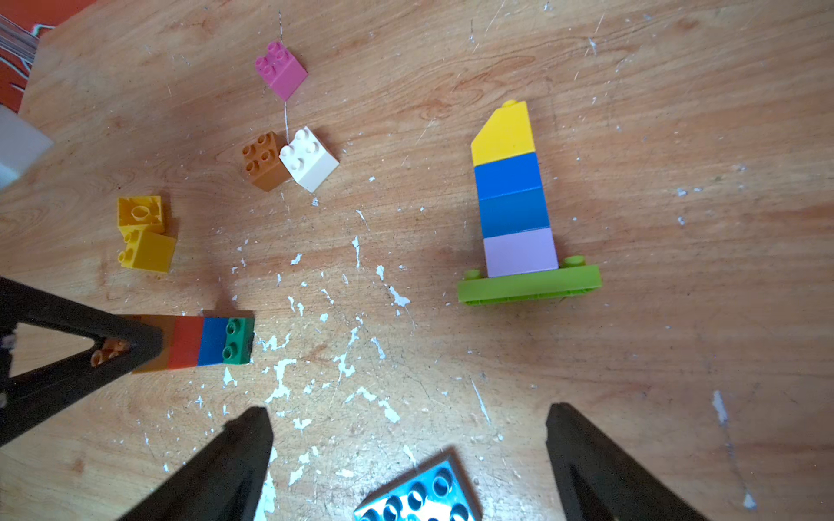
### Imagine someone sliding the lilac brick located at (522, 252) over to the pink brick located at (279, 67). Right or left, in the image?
Left

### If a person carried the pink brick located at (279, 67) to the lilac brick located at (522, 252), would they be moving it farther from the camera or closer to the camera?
Closer

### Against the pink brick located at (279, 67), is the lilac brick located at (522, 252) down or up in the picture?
Down

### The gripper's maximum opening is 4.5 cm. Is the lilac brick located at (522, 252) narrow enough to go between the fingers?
Yes

